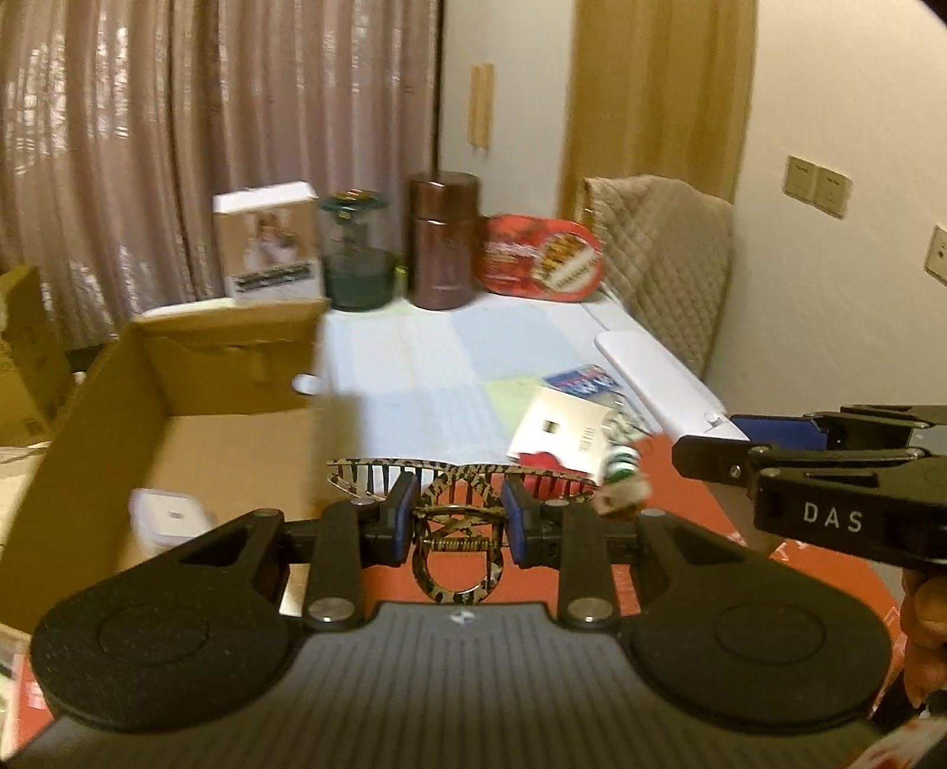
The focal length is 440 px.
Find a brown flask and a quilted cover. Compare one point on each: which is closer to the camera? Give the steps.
Brown flask: pixel (442, 246), depth ≈ 61.0 cm
Quilted cover: pixel (666, 236), depth ≈ 79.4 cm
Compare the depths: 61.0 < 79.4
Closer to the camera: brown flask
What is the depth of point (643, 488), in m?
0.345
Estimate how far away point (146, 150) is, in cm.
104.3
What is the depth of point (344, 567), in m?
0.073
